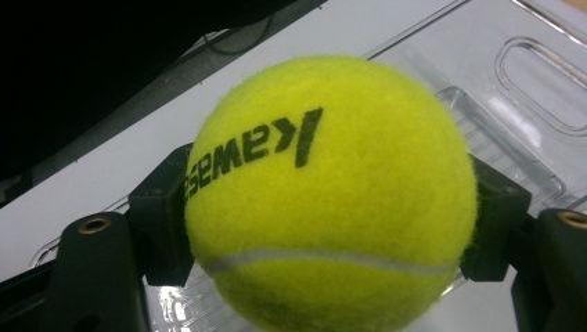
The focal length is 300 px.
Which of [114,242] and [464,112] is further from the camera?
[464,112]

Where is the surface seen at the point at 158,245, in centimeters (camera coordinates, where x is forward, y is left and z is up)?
(7.4, 3.3, -2.0)

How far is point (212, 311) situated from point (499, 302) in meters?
0.159

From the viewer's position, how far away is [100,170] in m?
0.251

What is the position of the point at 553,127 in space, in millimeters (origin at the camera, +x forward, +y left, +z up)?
(175, -153, 22)

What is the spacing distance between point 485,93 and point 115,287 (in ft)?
0.730

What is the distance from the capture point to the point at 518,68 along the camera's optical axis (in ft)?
0.613

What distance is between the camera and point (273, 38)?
0.885ft

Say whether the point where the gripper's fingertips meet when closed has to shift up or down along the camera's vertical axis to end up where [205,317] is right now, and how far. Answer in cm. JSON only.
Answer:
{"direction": "down", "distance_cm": 8.6}

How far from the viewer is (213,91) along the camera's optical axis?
10.21 inches

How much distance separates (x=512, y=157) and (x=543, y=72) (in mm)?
59

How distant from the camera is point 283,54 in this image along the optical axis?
0.260 m

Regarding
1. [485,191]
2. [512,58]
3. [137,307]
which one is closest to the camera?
[137,307]

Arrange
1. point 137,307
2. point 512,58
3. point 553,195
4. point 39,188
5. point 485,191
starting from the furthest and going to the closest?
point 39,188
point 512,58
point 553,195
point 485,191
point 137,307

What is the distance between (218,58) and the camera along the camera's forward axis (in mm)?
1187

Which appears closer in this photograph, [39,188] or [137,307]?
[137,307]

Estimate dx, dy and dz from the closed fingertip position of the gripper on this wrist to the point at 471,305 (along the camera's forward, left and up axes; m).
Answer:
(0.045, -0.085, -0.067)

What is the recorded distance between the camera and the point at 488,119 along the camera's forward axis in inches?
7.57

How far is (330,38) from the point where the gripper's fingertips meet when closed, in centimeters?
18.6

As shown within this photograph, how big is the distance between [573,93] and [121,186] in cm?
32.0

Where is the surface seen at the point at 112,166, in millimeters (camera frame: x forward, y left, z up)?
(250, 150, -1)

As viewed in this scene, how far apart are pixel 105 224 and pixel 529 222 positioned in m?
0.100

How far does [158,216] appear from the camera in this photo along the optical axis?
7.1 cm

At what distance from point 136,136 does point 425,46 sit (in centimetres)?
24.2

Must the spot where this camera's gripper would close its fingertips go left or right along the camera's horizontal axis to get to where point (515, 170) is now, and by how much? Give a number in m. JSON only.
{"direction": "right", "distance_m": 0.123}

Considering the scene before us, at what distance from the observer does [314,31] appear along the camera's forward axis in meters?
0.263

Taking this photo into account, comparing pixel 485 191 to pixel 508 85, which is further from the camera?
pixel 508 85
